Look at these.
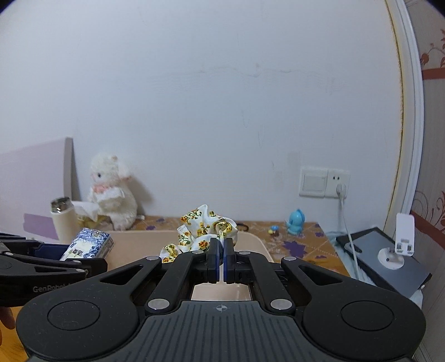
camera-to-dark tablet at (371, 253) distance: 479 millimetres.
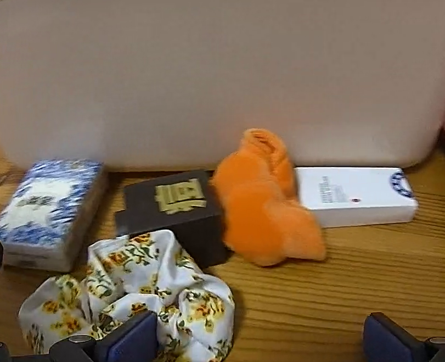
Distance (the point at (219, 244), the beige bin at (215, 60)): 79 millimetres.
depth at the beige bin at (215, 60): 173 millimetres.
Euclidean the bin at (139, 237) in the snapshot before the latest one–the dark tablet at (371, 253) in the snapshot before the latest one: 606 millimetres.
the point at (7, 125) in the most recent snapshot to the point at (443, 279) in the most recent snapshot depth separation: 44 millimetres.
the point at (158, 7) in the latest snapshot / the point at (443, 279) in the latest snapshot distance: 173 millimetres.
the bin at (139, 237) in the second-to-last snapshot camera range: 333 millimetres.
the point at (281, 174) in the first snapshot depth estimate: 585 millimetres.
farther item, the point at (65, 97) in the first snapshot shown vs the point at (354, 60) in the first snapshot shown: The point at (65, 97) in the first snapshot shown.
